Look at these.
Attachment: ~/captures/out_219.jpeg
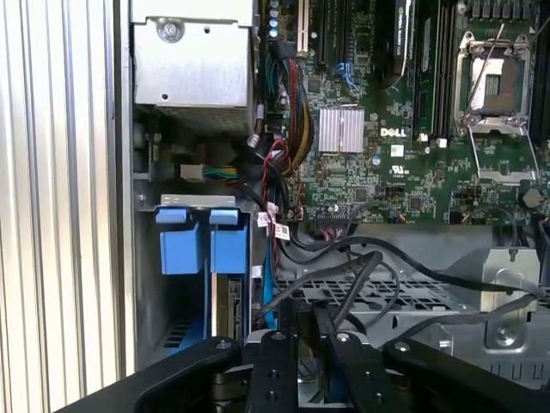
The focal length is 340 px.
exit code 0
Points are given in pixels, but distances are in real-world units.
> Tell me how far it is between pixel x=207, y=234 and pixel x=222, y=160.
5.1 inches
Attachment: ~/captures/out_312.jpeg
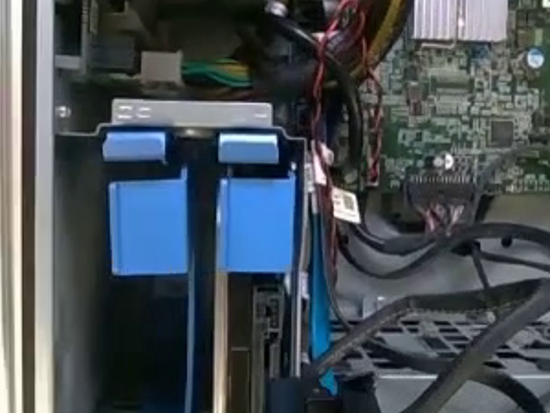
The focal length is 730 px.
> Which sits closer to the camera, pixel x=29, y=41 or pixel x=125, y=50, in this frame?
pixel x=29, y=41
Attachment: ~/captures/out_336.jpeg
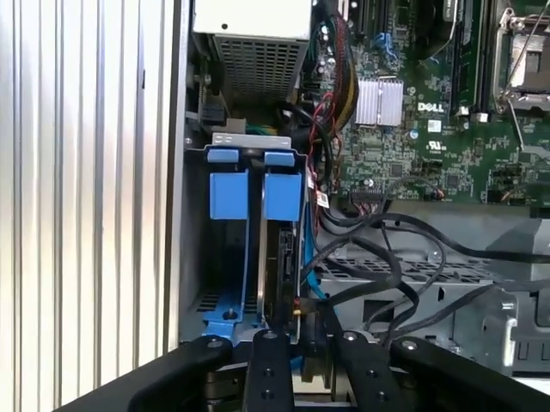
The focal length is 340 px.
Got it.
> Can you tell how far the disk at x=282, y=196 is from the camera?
7.6 inches
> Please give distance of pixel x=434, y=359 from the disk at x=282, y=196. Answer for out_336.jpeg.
4.7 inches
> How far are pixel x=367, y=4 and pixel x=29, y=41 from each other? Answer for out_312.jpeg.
5.3 inches
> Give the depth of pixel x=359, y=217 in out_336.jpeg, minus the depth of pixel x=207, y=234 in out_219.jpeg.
4.2 inches
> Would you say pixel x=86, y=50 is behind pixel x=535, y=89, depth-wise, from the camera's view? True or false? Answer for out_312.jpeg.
false
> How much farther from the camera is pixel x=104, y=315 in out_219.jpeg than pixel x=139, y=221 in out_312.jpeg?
6.4 inches
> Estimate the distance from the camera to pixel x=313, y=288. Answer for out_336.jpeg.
9.6 inches
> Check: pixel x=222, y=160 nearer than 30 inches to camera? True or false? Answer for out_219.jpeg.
true
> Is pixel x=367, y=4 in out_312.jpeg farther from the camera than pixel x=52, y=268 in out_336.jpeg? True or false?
false
